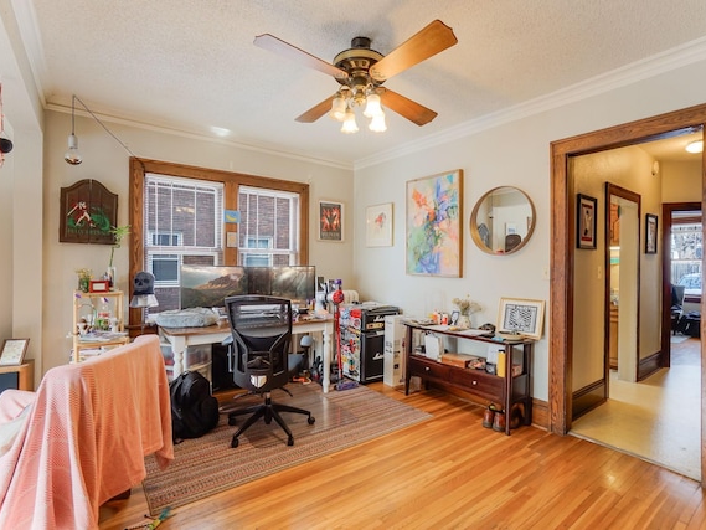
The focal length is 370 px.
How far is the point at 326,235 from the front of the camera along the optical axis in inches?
185

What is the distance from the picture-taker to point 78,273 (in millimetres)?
3104

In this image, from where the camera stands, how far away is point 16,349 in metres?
2.80

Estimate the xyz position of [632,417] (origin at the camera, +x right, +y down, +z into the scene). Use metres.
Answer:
(2.39, 1.31, 3.08)

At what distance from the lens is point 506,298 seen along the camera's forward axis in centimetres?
317

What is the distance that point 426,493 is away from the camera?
2068mm

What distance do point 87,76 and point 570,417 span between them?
14.5ft

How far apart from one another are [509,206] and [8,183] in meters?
4.08

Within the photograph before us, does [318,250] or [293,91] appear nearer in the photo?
[293,91]

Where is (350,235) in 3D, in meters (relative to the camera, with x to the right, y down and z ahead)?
(-0.03, -0.40, 4.95)

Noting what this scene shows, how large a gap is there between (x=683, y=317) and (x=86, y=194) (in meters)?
9.35

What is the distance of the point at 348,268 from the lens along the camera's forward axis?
16.2ft

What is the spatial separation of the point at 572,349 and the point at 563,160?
1.51 meters

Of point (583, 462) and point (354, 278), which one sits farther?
point (354, 278)

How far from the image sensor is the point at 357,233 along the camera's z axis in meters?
4.91

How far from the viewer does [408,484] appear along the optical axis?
7.06 ft

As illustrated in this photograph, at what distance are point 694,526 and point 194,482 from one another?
2.65 metres

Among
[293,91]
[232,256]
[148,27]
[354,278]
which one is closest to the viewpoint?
[148,27]

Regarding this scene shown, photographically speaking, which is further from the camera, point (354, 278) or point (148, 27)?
point (354, 278)

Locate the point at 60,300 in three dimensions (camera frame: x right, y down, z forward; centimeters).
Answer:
(-246, 30, 315)

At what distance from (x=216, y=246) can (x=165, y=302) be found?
74 centimetres

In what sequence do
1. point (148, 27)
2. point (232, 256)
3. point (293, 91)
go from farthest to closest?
point (232, 256)
point (293, 91)
point (148, 27)

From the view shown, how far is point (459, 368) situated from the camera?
10.5ft
